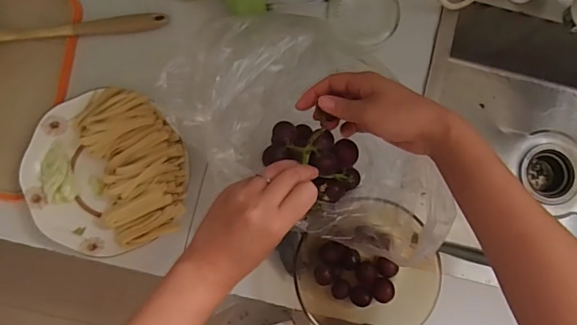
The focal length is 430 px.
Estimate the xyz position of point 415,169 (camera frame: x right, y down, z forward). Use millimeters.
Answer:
(146, 8, 478)

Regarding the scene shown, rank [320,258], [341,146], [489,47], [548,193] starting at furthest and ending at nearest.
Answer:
1. [548,193]
2. [489,47]
3. [320,258]
4. [341,146]

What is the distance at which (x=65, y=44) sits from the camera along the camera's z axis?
0.595 metres

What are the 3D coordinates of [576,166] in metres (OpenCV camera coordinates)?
(0.507, 0.006, 0.718)

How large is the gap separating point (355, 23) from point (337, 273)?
0.983ft

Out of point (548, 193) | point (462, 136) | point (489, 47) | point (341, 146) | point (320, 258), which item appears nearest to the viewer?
point (462, 136)

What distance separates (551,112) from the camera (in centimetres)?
72.5

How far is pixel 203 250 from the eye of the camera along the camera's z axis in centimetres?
37.3

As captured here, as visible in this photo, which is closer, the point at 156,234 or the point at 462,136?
the point at 462,136

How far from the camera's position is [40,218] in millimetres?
552

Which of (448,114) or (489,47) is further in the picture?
(489,47)

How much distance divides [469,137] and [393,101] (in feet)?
0.239

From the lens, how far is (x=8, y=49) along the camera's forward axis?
0.586 meters

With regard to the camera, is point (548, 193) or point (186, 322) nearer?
point (186, 322)

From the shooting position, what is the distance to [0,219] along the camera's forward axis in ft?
1.884

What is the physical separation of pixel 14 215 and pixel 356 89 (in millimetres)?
466

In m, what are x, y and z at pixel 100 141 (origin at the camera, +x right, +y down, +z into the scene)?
(-0.230, -0.027, 0.546)

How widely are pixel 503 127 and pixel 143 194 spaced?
0.604m

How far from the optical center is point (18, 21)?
1.936ft

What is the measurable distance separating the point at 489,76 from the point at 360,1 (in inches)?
15.67

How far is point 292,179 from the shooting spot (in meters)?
0.370

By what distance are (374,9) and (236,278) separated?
1.007ft

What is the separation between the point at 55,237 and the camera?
548mm
